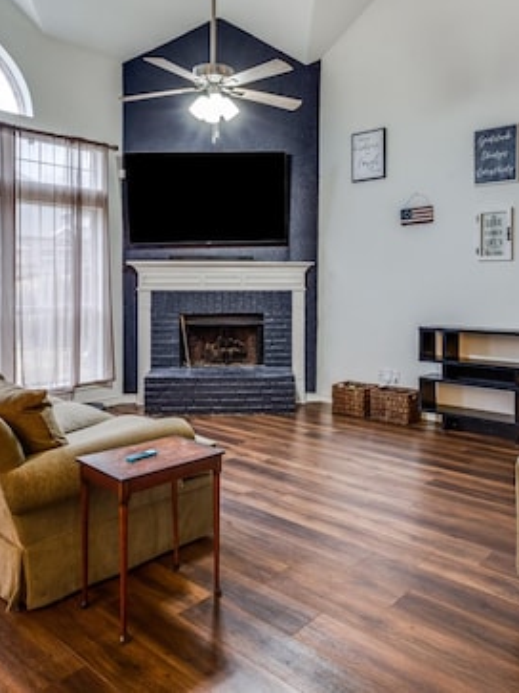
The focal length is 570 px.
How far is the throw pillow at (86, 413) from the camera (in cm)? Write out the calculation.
Edges: (52, 407), (113, 417)
Real size ~ 35.9 cm
Size in pixels = sqrt((113 - 52)**2 + (417 - 407)**2) = 62 px
Depth = focal length * real size / size in pixels = 570 * 35.9 / 62 = 330.0 cm
